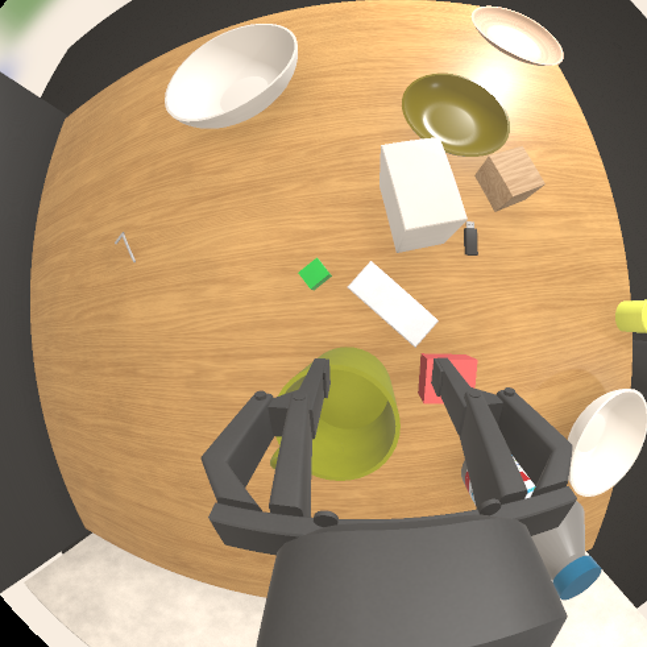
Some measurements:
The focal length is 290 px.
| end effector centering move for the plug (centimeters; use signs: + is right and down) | +9.2, -6.3 |
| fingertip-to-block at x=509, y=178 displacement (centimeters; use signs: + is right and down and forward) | +12.0, -12.1, +10.9 |
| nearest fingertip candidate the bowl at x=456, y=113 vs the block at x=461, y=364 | block |
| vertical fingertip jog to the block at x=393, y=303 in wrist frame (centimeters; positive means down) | -0.8 |
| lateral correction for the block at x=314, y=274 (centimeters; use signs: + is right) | -5.1 |
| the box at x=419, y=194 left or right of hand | right |
